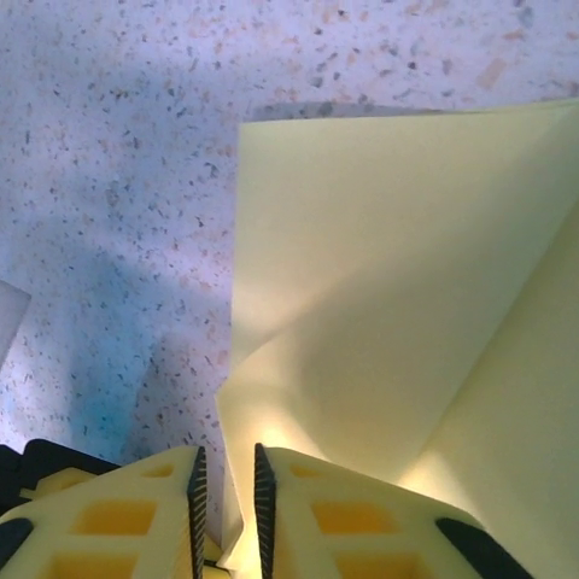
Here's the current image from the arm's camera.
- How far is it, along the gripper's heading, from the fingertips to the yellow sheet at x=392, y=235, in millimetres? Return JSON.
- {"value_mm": 31}
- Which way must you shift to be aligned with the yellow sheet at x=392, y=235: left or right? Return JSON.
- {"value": "right"}
